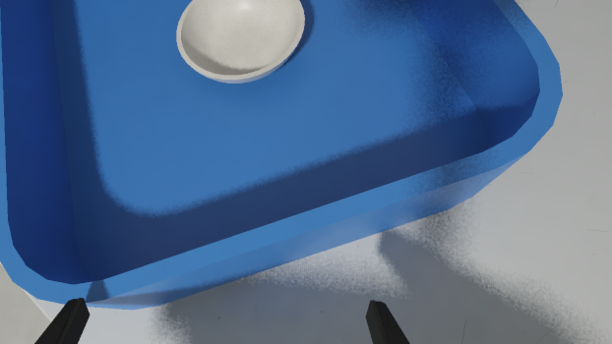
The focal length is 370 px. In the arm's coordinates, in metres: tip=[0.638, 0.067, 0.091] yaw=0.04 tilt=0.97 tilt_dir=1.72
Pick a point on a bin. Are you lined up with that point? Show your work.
Bin: pixel (254, 153)
Going straight down, the gripper lands at: (249, 311)
Offset right in the image ≈ 0.004 m
Offset up in the image ≈ 0.088 m
Image right, in the arm's axes = (cos(yaw), sin(yaw)) = (cos(0.04), sin(0.04)) = (0.999, 0.040)
Image up, in the arm's axes = (-sin(yaw), cos(yaw)) = (-0.040, 0.999)
Move = offset right · image right + offset up · image up = 0.004 · (0.999, 0.040) + 0.088 · (-0.040, 0.999) = (0.000, 0.088) m
Target = tip + move = (0.638, 0.067) + (0.000, 0.088) = (0.638, 0.155) m
Length of the move = √(0.000² + 0.088²) = 0.088 m
Lined up (within 0.02 m)? 0.088 ≥ 0.02, so no
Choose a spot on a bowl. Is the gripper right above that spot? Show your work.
Bowl: pixel (240, 29)
Going straight down, the gripper lands at: (249, 311)
Offset right in the image ≈ -0.007 m
Offset up in the image ≈ 0.178 m
Image right, in the arm's axes = (cos(yaw), sin(yaw)) = (cos(0.04), sin(0.04)) = (0.999, 0.040)
Image up, in the arm's axes = (-sin(yaw), cos(yaw)) = (-0.040, 0.999)
Move = offset right · image right + offset up · image up = -0.007 · (0.999, 0.040) + 0.178 · (-0.040, 0.999) = (-0.014, 0.178) m
Target = tip + move = (0.638, 0.067) + (-0.014, 0.178) = (0.624, 0.245) m
Length of the move = √((-0.014)² + 0.178²) = 0.179 m
Lined up (within 0.02 m)? 0.179 ≥ 0.02, so no
